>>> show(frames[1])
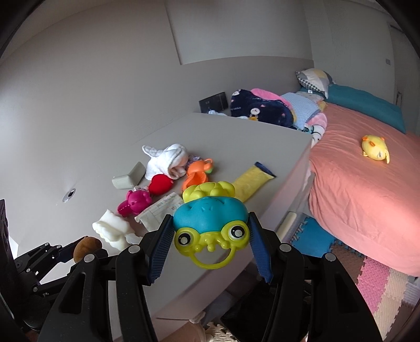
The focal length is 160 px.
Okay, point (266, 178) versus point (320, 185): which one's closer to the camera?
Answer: point (266, 178)
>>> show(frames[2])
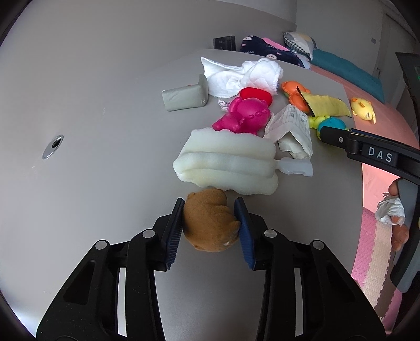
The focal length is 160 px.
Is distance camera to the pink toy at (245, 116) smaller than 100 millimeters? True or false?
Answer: False
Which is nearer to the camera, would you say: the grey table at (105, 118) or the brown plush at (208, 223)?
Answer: brown plush
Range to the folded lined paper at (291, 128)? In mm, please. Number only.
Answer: 135
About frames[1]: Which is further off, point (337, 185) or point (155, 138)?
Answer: point (337, 185)
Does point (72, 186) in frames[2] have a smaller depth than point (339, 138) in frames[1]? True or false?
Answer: True
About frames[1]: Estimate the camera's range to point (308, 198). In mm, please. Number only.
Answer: 761
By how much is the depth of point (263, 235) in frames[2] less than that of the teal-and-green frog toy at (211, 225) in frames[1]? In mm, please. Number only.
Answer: 27
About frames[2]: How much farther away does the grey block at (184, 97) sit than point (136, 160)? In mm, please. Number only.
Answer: 35
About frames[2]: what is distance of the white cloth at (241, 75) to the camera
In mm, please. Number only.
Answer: 219
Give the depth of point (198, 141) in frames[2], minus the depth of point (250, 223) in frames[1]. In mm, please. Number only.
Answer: 33
